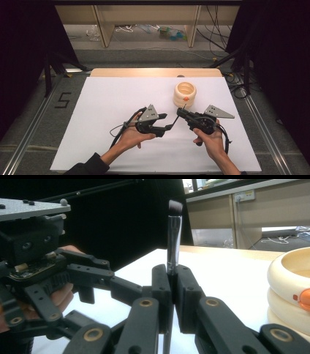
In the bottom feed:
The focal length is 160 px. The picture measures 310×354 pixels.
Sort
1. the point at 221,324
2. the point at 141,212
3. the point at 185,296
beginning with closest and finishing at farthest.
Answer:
1. the point at 221,324
2. the point at 185,296
3. the point at 141,212

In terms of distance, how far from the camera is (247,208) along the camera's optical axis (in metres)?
1.365

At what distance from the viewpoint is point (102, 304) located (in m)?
0.402

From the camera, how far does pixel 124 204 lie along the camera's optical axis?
4.343 ft

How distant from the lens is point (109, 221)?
4.120 ft

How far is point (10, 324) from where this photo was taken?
0.108 meters

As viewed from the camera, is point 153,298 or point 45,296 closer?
point 153,298

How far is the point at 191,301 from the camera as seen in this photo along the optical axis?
7.7cm

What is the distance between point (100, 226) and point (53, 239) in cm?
113.3

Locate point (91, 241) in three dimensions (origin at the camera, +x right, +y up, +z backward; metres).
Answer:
(-0.474, 0.181, -1.178)

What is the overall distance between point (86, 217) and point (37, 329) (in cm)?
119.1

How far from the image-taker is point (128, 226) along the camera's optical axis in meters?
1.361

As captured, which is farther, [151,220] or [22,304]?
[151,220]

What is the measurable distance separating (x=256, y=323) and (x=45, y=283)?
27.9cm

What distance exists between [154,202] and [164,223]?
0.206 m

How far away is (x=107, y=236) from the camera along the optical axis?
1.251 m

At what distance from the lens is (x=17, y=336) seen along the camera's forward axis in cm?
11.2

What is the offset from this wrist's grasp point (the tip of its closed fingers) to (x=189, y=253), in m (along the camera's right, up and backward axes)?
(0.107, 0.049, -0.419)

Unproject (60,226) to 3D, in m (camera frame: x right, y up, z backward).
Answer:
(-0.099, 0.041, -0.165)

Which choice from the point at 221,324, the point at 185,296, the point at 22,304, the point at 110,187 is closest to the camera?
the point at 221,324

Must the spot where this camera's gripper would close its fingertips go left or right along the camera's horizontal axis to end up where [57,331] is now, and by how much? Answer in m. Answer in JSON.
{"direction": "left", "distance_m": 0.077}

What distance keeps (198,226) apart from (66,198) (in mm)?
1322

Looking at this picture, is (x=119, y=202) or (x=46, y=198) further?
(x=119, y=202)

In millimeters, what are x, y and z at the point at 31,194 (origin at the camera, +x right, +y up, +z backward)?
(-764, 446, -979)

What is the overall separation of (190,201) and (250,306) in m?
1.640

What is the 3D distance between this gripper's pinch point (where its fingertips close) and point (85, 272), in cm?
9.7

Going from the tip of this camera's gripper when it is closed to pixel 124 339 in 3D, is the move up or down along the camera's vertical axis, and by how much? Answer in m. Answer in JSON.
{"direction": "down", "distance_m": 0.017}
